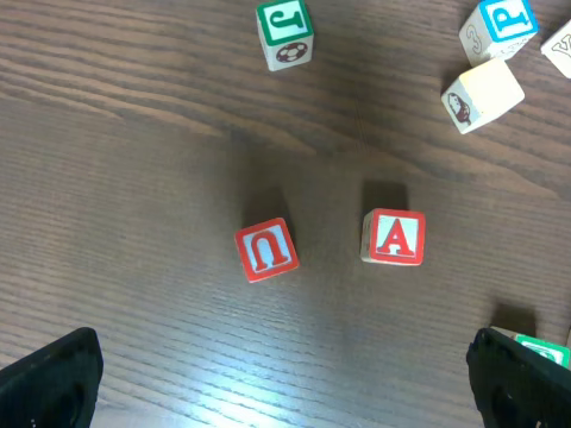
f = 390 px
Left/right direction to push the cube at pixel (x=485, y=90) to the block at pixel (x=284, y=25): left.
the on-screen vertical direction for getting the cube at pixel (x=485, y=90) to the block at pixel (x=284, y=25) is up
